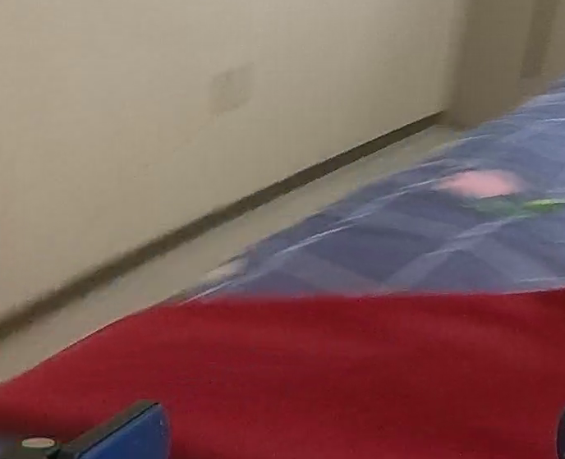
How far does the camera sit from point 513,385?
0.734ft

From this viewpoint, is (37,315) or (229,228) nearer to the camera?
(37,315)

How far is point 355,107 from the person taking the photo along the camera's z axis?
60.59 inches

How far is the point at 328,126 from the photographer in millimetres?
1483

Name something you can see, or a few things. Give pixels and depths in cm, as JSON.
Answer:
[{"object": "beige wall", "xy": [71, 20], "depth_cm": 88.1}]

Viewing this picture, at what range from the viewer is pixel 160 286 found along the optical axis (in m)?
1.152

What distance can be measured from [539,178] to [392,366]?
0.824 ft

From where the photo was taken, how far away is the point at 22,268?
981mm

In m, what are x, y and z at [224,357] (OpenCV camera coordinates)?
(-0.024, 0.052, 0.245)

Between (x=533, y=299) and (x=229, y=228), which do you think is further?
(x=229, y=228)

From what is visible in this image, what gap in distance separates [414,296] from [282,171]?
1.153 meters

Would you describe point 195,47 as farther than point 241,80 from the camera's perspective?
No

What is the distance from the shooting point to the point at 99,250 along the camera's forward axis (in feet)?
3.615

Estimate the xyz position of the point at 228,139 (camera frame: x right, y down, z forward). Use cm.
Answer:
(-11.3, -18.6, 124.9)

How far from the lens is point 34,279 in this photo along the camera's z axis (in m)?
1.009

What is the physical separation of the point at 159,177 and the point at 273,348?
940 millimetres

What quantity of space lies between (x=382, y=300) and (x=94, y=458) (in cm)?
18.8

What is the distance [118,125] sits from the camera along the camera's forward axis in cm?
103.6
